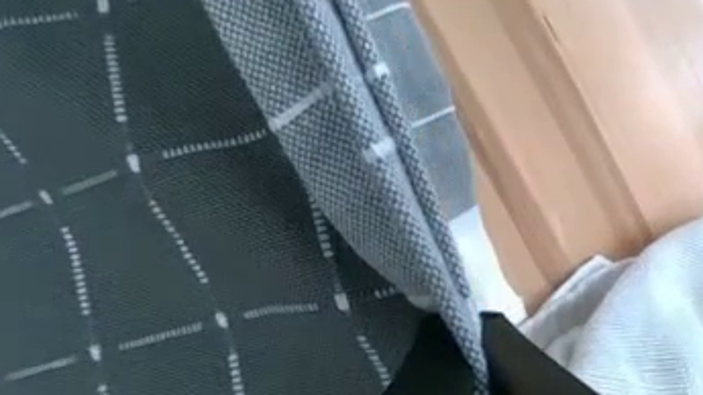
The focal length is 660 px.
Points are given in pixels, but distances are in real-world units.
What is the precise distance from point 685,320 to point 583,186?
0.214ft

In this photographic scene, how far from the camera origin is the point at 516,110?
25.1 centimetres

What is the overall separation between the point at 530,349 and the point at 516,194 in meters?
0.167

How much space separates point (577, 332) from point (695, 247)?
0.217 ft

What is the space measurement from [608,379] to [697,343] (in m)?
0.047

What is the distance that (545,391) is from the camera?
73 mm

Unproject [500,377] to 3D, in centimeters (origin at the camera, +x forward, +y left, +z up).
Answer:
(8.0, -1.9, -2.3)

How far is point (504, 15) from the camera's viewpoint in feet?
0.827

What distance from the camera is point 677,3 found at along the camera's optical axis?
0.939 feet

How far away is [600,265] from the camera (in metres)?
0.254

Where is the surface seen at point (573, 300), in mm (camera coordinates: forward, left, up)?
(243, -85, -39)

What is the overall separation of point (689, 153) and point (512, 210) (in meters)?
0.099

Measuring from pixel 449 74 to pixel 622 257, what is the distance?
10.6 centimetres

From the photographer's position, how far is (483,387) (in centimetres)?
8.1

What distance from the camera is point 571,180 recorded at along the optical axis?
25.8 cm

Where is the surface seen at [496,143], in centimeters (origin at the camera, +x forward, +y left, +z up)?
(24.6, -5.5, 2.0)

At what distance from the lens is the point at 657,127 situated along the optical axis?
27.6cm

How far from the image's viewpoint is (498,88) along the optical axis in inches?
9.79
